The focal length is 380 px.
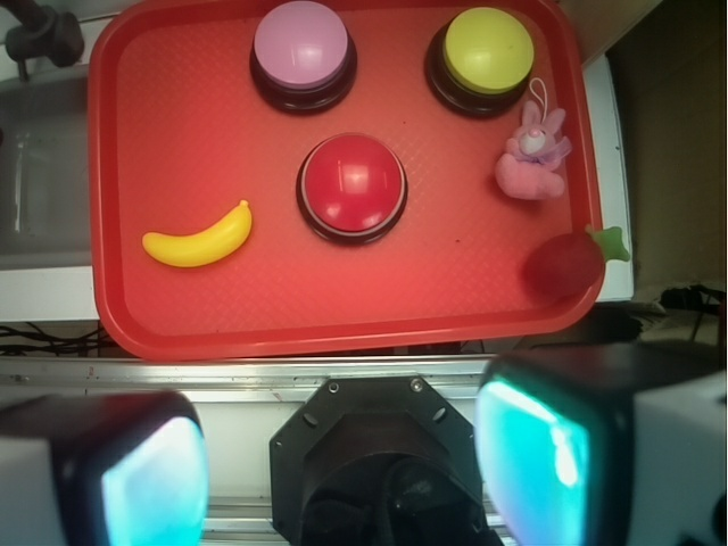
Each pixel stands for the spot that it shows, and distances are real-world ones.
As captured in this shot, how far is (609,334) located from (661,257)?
0.078 metres

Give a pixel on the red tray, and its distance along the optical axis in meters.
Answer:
(125, 330), 0.288 meters

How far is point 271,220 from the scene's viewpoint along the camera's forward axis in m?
0.298

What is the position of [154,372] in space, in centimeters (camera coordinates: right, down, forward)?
(-15.0, 7.3, 28.7)

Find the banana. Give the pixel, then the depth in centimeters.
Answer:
(200,239), 27.8 centimeters

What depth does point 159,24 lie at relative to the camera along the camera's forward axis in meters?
0.299

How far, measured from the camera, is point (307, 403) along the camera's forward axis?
0.863ft

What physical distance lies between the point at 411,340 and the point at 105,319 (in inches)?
9.42

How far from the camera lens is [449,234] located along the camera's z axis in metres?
0.301

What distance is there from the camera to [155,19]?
295 millimetres

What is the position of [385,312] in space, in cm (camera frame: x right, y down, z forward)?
(3.1, 2.7, 29.9)

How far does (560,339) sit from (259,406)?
0.831 ft

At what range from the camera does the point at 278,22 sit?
0.883ft

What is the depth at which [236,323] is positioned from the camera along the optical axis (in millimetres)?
297

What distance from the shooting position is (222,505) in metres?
0.283

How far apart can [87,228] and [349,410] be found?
264mm
